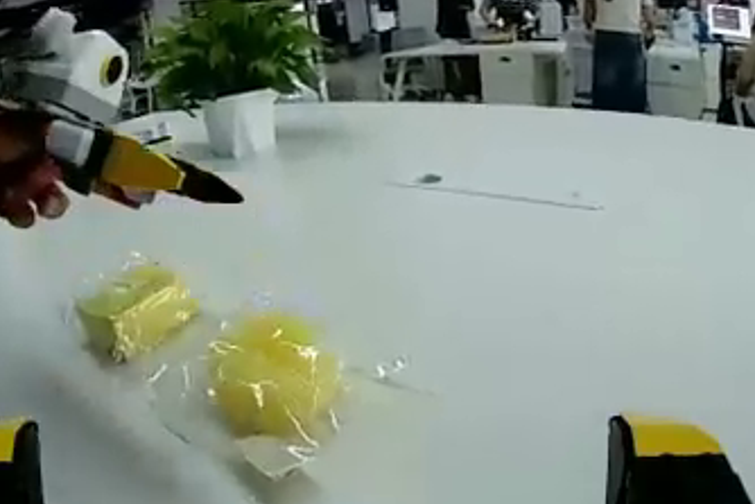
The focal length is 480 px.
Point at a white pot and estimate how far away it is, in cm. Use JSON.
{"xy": [243, 118], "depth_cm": 92.6}
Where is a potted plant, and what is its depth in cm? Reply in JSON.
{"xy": [238, 55], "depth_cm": 86.9}
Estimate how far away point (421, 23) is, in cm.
553.9
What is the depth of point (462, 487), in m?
0.215
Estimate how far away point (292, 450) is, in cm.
25.4
